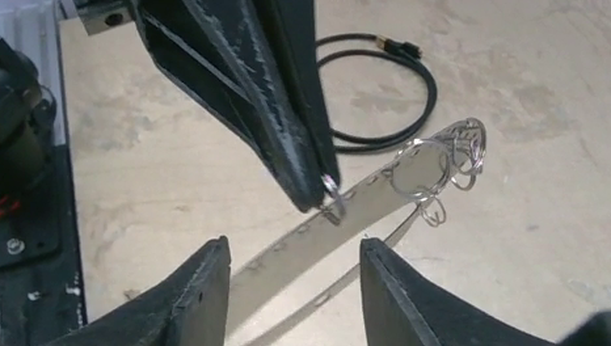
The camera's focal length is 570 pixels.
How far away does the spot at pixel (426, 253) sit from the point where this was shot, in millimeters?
481
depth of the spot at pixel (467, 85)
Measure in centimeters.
60.6
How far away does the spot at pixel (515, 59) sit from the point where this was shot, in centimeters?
63.0
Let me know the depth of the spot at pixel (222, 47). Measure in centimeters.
14.6
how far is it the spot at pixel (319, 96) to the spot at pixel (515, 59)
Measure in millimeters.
533
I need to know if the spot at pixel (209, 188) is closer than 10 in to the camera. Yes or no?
no
